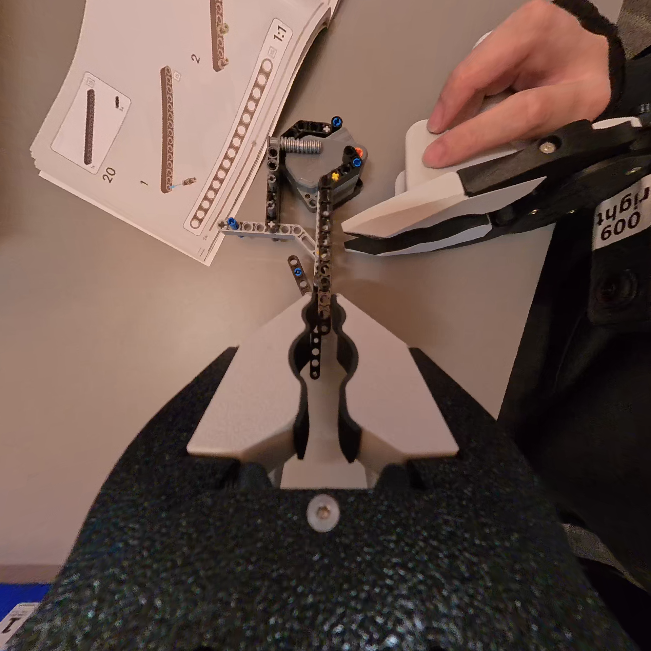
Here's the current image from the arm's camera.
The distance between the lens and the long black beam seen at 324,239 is 15 cm.
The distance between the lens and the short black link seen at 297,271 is 19 cm.
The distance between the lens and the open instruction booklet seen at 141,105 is 19 cm.
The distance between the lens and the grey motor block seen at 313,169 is 17 cm.
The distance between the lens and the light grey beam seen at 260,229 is 18 cm.
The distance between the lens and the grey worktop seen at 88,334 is 21 cm.
